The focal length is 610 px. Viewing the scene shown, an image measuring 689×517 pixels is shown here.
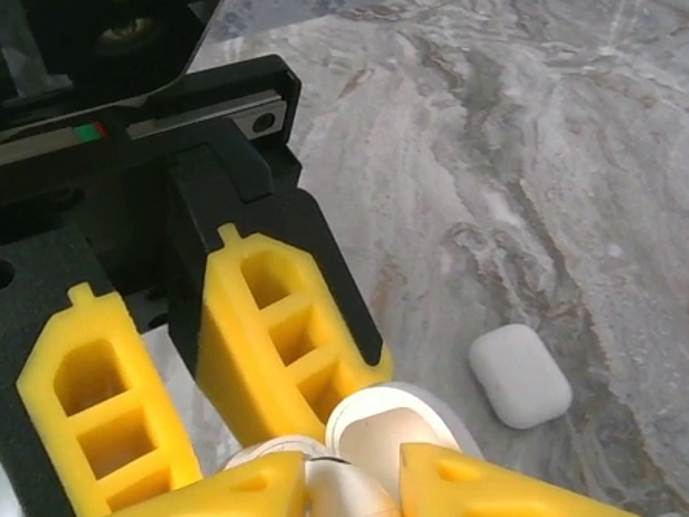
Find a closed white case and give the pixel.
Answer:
[519,375]

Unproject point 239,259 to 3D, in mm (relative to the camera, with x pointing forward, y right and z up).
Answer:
(113, -20, 0)

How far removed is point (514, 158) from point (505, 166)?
0.012 metres

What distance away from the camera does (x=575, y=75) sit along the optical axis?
1.728 feet

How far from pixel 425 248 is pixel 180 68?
13.46 inches

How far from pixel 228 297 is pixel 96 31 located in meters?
0.052

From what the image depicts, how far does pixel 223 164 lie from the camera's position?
4.70 inches

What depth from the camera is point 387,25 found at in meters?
0.589

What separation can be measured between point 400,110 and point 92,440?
17.80 inches

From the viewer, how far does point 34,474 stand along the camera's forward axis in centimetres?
9.0

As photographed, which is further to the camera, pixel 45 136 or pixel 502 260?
pixel 502 260

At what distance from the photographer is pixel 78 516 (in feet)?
0.299

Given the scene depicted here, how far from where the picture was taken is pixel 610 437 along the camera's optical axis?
0.337 m

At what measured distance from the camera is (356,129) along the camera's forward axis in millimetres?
502

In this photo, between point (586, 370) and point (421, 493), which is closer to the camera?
point (421, 493)

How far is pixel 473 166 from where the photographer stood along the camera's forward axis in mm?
467

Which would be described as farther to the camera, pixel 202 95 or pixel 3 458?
pixel 202 95

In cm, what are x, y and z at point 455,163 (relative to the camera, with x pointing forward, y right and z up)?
(47.1, 8.7, 7.4)
